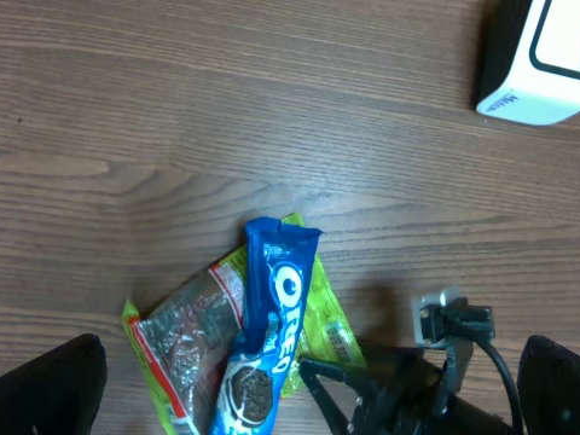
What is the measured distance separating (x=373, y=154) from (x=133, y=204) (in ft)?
0.70

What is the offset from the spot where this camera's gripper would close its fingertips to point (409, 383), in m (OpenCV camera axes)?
(0.076, 0.076, 0.161)

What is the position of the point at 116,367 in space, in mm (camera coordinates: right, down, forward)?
(-141, 122, 323)

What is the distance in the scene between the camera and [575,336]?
1.268 feet

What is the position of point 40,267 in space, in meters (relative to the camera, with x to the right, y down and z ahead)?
(-0.197, 0.040, 0.316)

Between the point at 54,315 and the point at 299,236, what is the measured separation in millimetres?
205

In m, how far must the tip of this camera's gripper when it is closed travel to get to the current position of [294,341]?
0.20

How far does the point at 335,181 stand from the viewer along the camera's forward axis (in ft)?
1.16

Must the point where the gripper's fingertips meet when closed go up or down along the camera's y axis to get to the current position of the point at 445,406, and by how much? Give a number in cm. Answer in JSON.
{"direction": "down", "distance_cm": 9.0}

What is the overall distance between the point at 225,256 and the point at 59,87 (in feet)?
0.62

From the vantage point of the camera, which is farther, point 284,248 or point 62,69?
point 62,69

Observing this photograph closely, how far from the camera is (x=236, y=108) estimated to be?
0.34 metres

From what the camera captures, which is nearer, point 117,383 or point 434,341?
point 434,341

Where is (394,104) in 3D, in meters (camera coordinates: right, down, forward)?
(0.098, -0.105, 0.361)

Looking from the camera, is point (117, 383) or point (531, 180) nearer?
point (117, 383)

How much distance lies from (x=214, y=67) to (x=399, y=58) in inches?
6.69

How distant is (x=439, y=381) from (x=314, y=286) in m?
0.12

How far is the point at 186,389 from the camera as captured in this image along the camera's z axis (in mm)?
298

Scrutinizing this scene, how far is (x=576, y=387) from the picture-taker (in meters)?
0.07

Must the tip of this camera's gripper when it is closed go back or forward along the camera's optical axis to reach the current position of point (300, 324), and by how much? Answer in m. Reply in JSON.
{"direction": "forward", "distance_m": 0.196}

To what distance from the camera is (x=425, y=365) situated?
0.907ft

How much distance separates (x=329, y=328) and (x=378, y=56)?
9.83 inches

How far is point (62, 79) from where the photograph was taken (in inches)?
12.64

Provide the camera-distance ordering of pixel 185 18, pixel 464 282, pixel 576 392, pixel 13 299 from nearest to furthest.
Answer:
pixel 576 392 → pixel 13 299 → pixel 185 18 → pixel 464 282

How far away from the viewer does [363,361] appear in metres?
0.33

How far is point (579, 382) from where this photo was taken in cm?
6.9

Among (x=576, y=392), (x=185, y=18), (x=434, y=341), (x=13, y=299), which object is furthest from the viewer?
(x=185, y=18)
